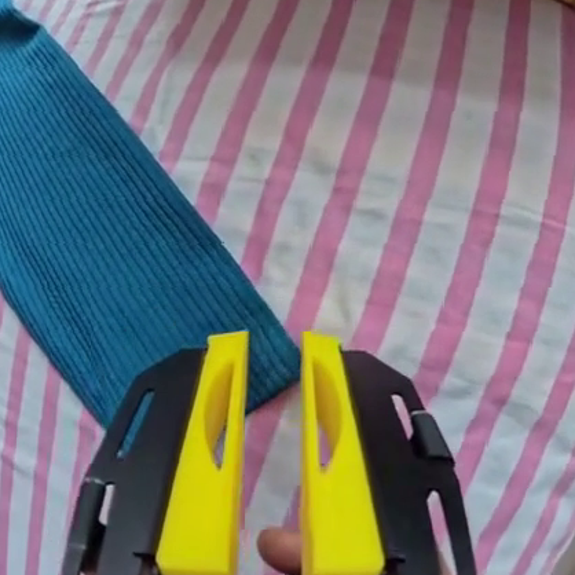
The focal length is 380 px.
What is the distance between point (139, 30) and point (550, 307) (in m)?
0.313

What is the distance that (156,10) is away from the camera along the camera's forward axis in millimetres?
236

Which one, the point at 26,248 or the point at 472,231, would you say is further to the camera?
the point at 26,248

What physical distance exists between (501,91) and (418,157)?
0.217ft

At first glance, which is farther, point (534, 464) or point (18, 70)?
point (18, 70)

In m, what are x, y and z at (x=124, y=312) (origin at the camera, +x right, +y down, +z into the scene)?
(-0.092, 0.013, 0.207)

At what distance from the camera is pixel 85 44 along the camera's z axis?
0.246 meters

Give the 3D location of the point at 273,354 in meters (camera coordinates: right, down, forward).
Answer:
(-0.007, 0.033, 0.190)

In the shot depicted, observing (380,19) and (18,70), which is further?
(18,70)

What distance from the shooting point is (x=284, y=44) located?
211 mm

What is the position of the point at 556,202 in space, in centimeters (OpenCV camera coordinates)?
(13.9, -4.8, 17.2)

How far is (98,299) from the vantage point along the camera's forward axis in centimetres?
21.0

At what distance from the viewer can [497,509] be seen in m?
0.166

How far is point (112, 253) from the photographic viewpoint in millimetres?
215

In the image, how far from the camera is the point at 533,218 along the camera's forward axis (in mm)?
174

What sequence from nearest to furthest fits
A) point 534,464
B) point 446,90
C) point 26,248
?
point 534,464 → point 446,90 → point 26,248

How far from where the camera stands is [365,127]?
0.196 metres

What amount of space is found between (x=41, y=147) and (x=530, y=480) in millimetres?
371

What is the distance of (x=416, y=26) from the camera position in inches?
7.72

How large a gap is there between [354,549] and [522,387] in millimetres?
154

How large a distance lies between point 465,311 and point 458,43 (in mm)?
154

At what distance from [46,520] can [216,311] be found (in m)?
0.207

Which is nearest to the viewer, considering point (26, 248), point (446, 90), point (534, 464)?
point (534, 464)
